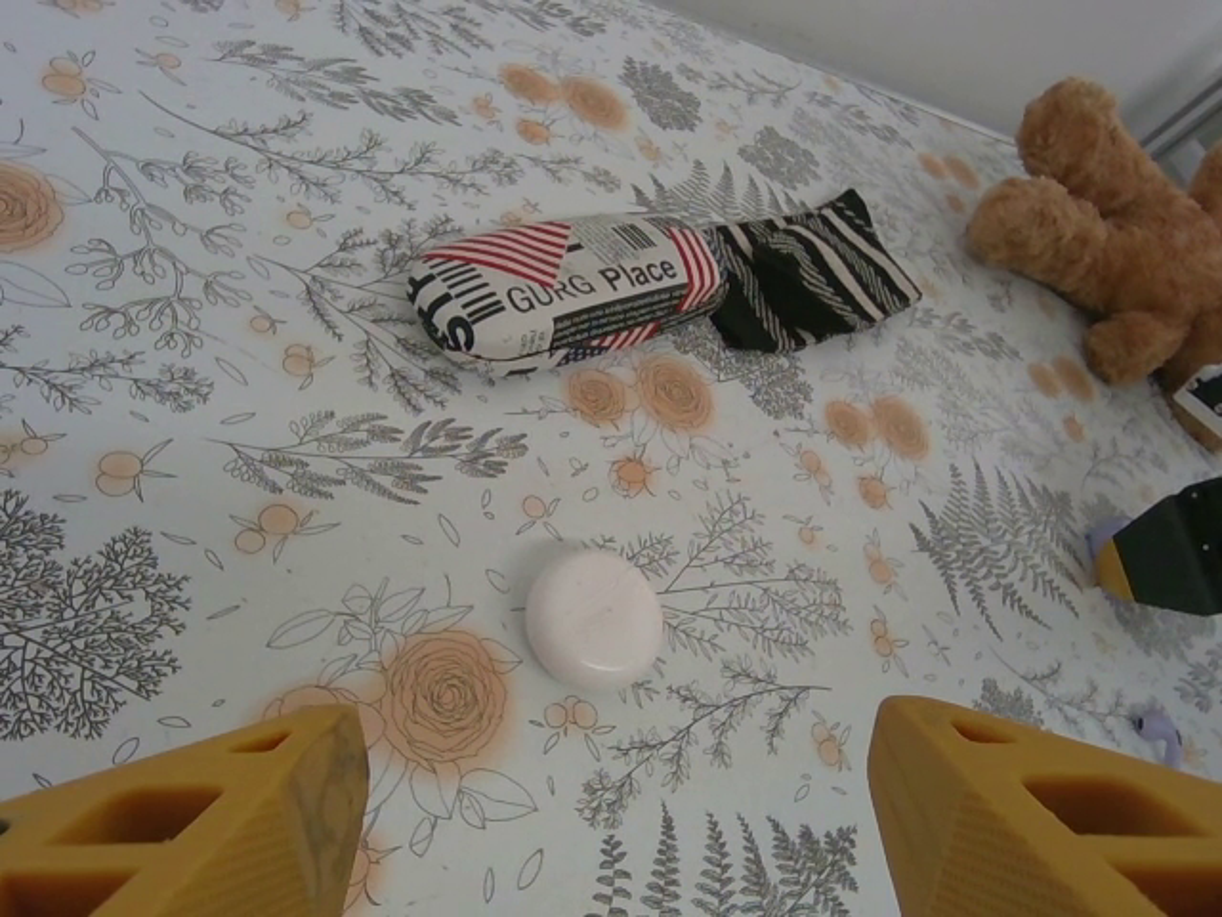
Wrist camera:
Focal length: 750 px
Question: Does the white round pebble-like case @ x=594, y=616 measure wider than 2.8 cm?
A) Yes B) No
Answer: A

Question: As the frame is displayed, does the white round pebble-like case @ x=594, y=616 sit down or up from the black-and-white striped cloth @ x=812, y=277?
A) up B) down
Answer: B

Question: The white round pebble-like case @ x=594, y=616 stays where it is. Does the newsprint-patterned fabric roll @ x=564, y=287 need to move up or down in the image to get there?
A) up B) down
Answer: B

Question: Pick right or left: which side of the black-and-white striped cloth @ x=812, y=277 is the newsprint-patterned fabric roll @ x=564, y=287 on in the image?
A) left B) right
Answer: A

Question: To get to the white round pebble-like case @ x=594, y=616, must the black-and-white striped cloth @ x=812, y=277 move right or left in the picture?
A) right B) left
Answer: B

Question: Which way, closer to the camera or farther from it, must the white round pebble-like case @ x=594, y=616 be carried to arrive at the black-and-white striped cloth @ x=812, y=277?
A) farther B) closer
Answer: A

